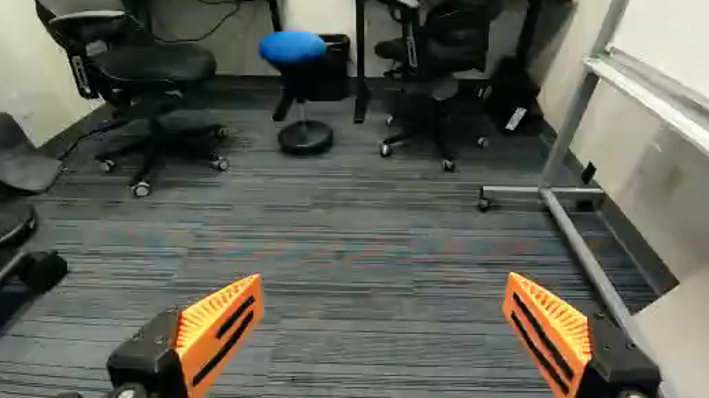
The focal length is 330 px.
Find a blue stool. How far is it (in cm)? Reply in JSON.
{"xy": [297, 52], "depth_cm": 150.2}
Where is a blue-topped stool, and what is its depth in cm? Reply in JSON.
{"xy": [4, 226], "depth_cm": 127.6}
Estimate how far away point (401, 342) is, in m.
1.03
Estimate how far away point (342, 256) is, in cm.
130.6
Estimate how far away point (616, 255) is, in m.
1.31
